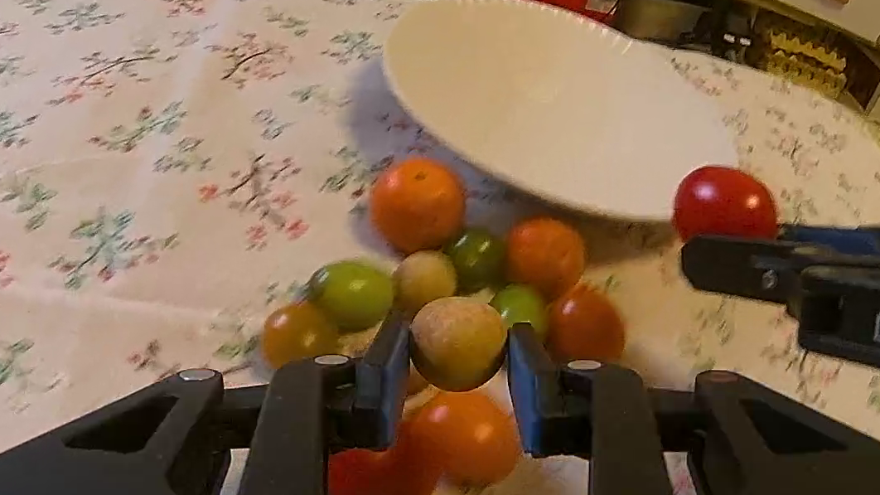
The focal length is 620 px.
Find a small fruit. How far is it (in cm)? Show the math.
Location: (456, 344)
Edges: (459, 297), (459, 392)
Span in pixels = 392 − 297 = 95 px
True span ≈ 2.3 cm
Depth = focal length × true span ÷ span in pixels = 620 × 2.3 ÷ 95 = 15.0 cm
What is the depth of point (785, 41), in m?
1.355
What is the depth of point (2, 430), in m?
0.166
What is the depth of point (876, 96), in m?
1.414
